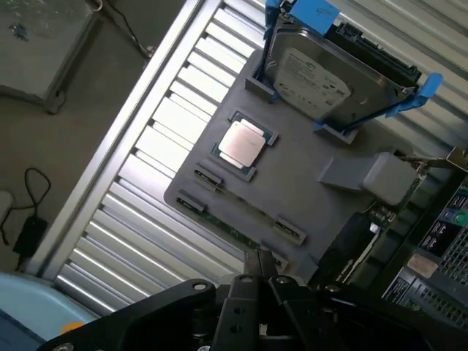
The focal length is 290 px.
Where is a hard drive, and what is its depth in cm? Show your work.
Pixel: (335, 76)
Edges: (273, 33), (387, 108)
Size in pixels = √((387 - 273)² + (108 - 33)²) = 136 px
True size ≈ 9.9 cm
Distance = focal length · true size / size in pixels = 290 · 9.9 / 136 = 21.1 cm
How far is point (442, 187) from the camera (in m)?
0.318
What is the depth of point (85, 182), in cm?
34.4
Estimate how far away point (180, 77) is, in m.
0.338
